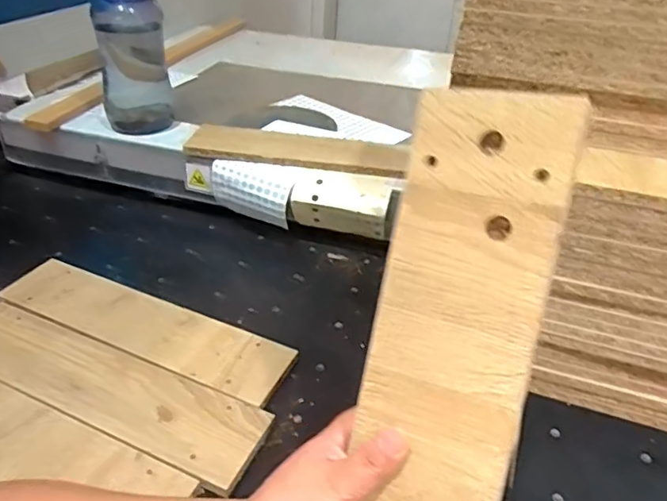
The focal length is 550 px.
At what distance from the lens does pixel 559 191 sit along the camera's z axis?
30.4cm

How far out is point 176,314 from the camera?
2.098ft

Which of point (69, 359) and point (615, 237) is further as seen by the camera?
point (69, 359)

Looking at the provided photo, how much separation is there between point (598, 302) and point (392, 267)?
0.949 ft

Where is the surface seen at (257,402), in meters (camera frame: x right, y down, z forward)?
(-0.077, 0.154, 0.550)

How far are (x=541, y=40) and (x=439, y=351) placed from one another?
13.34 inches

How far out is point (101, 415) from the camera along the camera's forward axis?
520 millimetres

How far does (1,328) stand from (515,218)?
21.93 inches

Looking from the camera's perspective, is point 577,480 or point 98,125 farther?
point 98,125

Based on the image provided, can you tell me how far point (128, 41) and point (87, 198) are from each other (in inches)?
10.44

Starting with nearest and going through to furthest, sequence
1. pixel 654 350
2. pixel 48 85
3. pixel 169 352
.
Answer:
pixel 654 350 → pixel 169 352 → pixel 48 85

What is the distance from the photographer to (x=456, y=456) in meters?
0.320

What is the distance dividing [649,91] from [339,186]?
364 millimetres

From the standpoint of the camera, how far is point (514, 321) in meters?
0.311

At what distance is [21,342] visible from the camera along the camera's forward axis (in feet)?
1.906

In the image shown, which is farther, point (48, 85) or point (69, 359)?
point (48, 85)

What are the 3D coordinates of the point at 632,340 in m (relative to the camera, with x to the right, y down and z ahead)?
(0.285, 0.086, 0.544)

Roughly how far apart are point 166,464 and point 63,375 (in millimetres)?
163

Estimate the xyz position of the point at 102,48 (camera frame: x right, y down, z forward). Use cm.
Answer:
(-38.5, -33.5, 89.7)

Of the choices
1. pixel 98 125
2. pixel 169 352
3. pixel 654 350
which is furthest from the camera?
pixel 98 125

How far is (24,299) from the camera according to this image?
24.85 inches

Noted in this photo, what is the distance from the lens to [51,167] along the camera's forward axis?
2.811ft

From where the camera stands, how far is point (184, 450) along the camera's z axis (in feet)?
1.615
